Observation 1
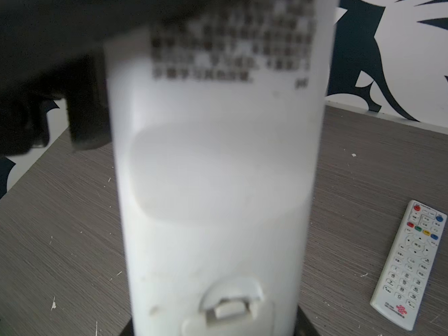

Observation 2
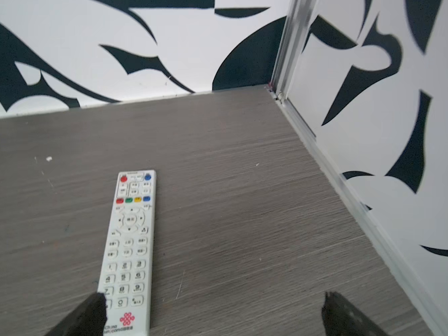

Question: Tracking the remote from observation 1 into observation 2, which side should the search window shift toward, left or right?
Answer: left

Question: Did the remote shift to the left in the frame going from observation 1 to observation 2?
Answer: yes

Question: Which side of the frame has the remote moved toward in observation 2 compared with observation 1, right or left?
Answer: left

